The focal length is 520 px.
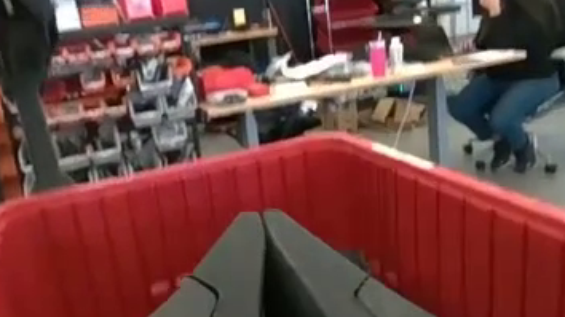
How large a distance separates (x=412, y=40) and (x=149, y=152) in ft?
5.315

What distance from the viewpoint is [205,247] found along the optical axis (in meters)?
0.643

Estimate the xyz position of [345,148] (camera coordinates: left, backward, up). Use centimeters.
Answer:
(-7.2, -63.4, 1.2)

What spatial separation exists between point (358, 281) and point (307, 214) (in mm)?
618

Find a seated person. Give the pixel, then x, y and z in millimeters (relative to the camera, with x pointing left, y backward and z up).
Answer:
(513, 43), at (-1308, -3172, 665)

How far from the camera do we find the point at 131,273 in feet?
2.005

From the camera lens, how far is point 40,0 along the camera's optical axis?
17.24 inches

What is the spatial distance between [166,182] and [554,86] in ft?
10.107

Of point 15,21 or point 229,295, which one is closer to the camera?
point 229,295

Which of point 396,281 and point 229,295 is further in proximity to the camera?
point 396,281

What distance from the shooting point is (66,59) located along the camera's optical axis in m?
2.167

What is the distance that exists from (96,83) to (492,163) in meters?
2.501

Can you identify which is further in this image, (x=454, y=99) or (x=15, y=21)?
(x=454, y=99)

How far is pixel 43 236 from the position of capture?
555 mm

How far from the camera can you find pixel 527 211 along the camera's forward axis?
0.408m

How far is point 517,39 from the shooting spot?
10.361 feet

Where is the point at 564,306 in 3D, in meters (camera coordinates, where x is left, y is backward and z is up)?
(-0.189, -0.384, -0.101)

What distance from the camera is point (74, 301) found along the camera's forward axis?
58.8cm
